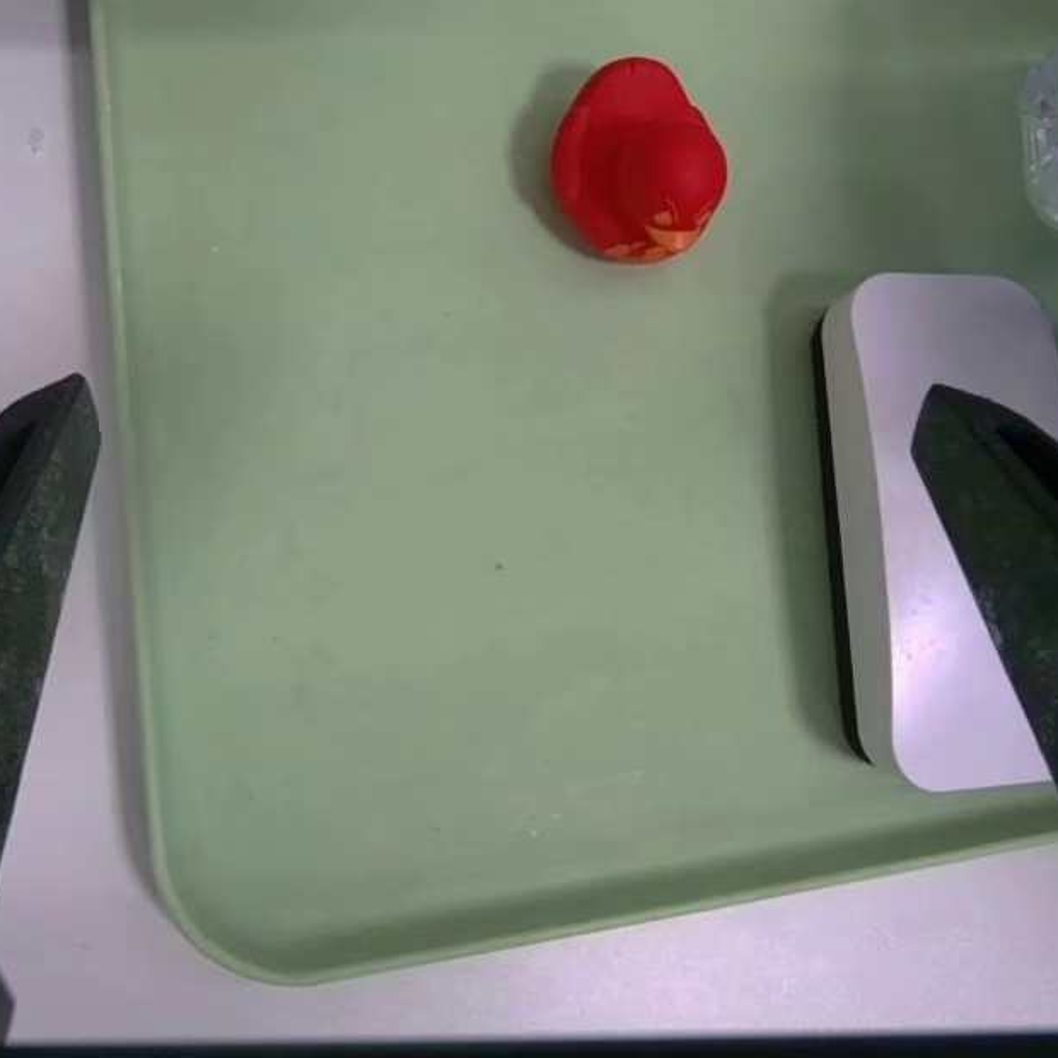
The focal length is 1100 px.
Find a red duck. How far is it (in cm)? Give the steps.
Location: (635, 166)
Endpoints: (565, 214), (702, 118)
Span in pixels = sqrt((702 - 565)^2 + (214 - 118)^2) = 167 px
True span ≈ 4.0 cm
Distance from the camera = focal length * true span / span in pixels = 1100 * 4.0 / 167 = 26.3 cm
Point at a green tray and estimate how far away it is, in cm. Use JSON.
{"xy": [468, 430], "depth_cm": 27.6}
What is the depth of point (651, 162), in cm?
25.6
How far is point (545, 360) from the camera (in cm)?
28.4
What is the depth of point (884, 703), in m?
0.263
